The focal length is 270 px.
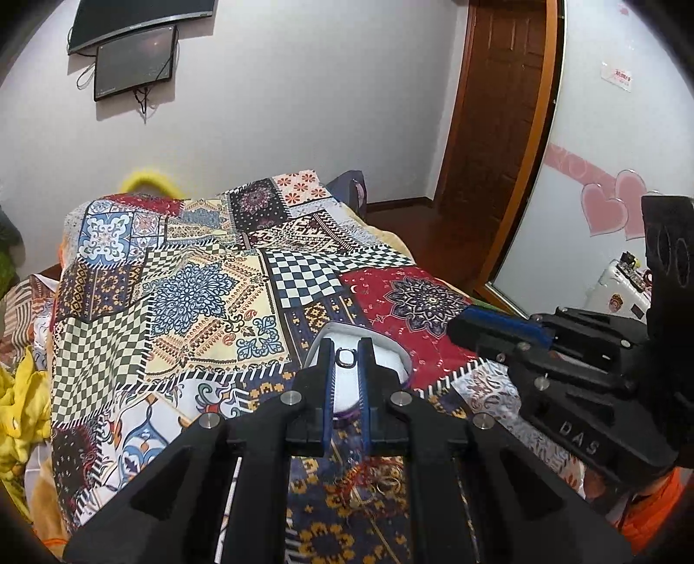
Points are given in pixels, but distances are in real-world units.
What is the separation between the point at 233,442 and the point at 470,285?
1534 millimetres

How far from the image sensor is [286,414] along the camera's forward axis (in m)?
0.073

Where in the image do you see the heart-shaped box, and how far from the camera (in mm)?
(401, 356), 232 mm

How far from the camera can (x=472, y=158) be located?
164.1cm

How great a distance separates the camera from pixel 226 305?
294 millimetres

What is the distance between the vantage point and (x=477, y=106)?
143.4 cm

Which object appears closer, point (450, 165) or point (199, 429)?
point (199, 429)

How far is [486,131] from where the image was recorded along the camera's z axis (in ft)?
4.790

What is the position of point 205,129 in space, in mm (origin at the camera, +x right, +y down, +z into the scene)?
(-681, -719, 993)

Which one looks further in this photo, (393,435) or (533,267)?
(533,267)

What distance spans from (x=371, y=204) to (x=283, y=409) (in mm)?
1933

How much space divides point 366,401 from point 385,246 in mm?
451

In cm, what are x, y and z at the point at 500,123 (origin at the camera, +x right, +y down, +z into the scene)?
(102.0, -104.3, 134.1)

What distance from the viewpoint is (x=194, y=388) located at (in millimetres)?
196

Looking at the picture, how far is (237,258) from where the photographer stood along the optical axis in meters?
0.362

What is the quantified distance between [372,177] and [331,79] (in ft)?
2.457

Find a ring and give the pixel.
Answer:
(344, 359)

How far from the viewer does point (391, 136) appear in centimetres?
160.3

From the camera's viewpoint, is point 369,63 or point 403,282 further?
point 369,63
